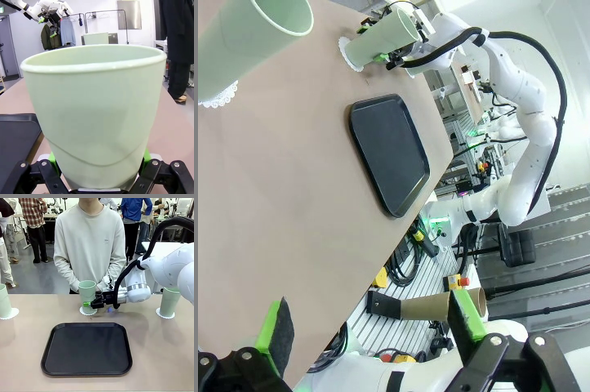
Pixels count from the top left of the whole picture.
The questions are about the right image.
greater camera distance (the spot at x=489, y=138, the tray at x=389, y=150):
spot at x=489, y=138
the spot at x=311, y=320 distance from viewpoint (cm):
36.7
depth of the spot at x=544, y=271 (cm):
373.6
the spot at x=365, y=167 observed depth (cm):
58.5
